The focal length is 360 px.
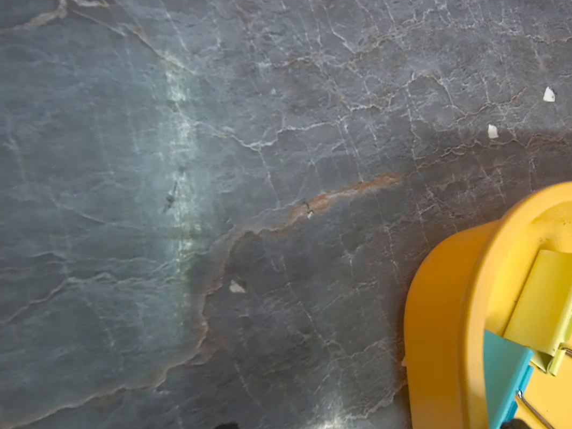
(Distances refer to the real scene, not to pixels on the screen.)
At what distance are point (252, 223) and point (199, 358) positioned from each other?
5.0 cm

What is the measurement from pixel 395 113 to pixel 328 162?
0.134 feet

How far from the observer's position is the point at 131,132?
14.8cm

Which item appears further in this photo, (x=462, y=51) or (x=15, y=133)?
(x=462, y=51)

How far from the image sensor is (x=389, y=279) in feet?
0.506

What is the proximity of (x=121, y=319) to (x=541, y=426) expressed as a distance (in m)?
0.194

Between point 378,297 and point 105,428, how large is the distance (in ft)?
0.346

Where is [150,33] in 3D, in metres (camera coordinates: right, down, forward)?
(-0.047, -0.063, 0.153)

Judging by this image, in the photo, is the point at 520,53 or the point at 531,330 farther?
the point at 520,53

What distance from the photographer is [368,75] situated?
16.5cm

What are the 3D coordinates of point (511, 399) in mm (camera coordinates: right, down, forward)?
(89, 69, 125)

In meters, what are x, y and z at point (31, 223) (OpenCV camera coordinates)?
(-0.079, 0.003, 0.140)

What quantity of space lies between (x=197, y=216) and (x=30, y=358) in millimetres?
65

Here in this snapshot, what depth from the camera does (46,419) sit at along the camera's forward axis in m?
0.132

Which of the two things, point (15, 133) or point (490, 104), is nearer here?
point (15, 133)

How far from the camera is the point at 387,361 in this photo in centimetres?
14.9

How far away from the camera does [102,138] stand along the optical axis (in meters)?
0.146

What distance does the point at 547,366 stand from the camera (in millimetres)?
147

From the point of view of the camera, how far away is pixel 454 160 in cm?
16.7

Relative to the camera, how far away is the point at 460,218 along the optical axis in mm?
164

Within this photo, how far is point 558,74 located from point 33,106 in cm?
24.6
